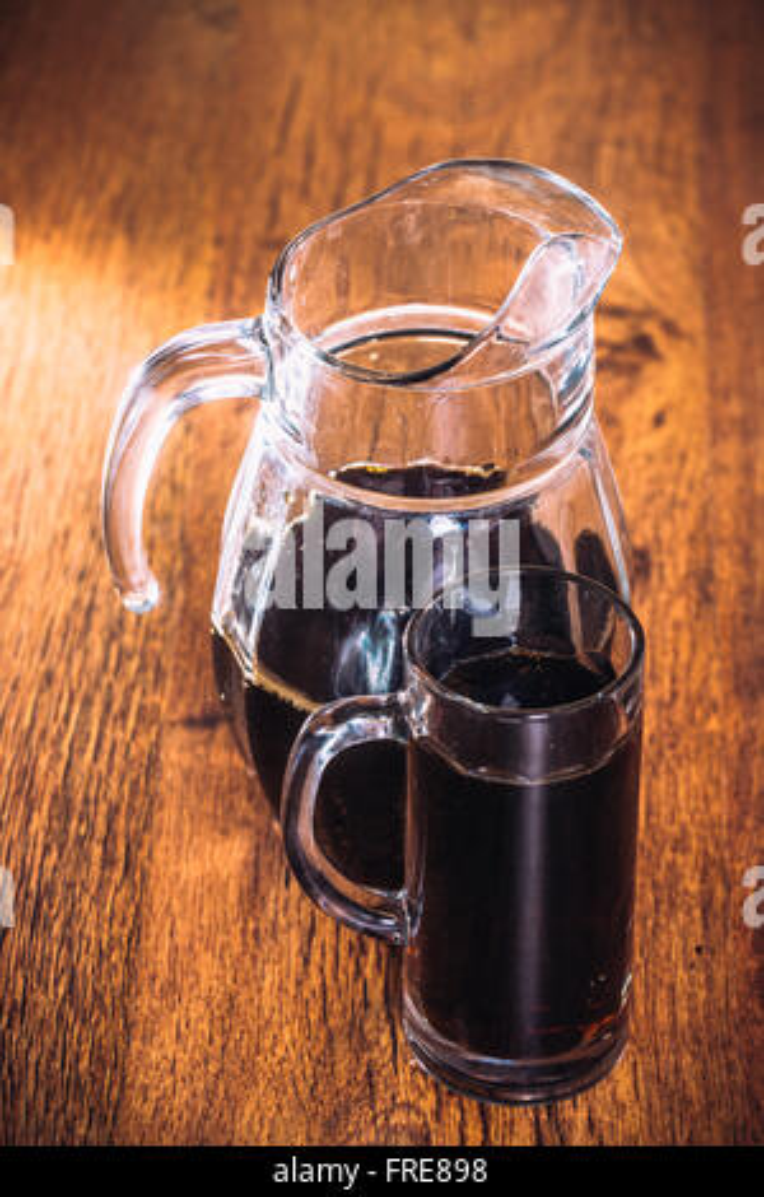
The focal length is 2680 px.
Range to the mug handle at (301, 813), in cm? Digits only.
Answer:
77.5
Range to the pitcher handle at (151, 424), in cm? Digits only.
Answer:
81.0
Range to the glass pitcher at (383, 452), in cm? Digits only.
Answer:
78.0
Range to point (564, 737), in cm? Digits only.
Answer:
73.0
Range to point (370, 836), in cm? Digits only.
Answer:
81.5
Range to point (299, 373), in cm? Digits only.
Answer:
78.4
